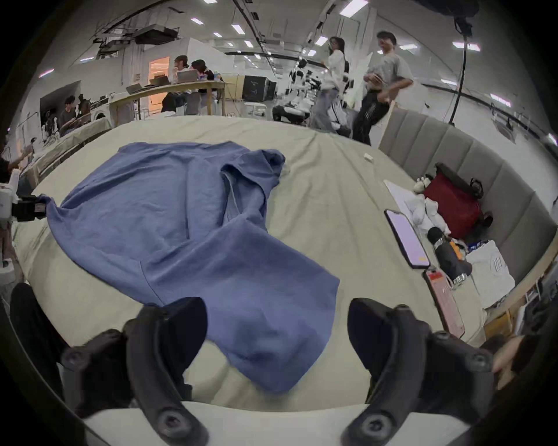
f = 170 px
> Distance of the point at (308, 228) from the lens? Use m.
About 0.266 m
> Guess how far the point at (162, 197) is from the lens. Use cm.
About 25.0 cm
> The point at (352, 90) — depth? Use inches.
About 83.0 in
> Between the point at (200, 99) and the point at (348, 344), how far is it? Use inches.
About 108.2 in
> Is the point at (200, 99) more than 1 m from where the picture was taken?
Yes
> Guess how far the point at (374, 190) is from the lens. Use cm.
About 41.8 cm
